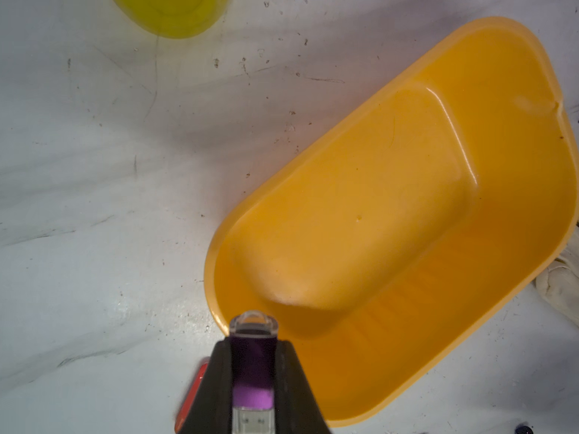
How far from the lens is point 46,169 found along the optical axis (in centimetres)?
15.1

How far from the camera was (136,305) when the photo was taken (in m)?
0.183

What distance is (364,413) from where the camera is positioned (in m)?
0.176

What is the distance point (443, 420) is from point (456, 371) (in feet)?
0.184

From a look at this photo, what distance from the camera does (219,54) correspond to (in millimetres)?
172

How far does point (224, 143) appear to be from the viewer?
18.2cm

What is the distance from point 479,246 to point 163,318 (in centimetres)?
26.7

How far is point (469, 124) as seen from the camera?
0.742 feet

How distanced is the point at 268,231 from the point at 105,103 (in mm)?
144

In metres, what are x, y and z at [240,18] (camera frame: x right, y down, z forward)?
(-0.035, -0.131, 0.172)

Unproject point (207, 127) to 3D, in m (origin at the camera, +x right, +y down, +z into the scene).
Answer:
(-0.061, -0.062, 0.177)

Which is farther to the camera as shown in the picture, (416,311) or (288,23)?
(416,311)

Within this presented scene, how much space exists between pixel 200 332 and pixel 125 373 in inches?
2.62

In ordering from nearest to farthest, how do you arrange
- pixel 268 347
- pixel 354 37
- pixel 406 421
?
1. pixel 268 347
2. pixel 354 37
3. pixel 406 421

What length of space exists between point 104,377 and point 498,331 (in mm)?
384

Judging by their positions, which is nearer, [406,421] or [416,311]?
[416,311]

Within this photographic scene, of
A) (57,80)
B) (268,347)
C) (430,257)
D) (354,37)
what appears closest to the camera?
(268,347)

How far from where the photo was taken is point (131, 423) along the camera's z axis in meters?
0.197

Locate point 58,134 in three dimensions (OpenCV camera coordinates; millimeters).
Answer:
(-156, -53, 150)

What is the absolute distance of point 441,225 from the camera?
0.246 meters

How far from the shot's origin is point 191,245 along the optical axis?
0.188 metres

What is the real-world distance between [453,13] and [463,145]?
0.099 metres
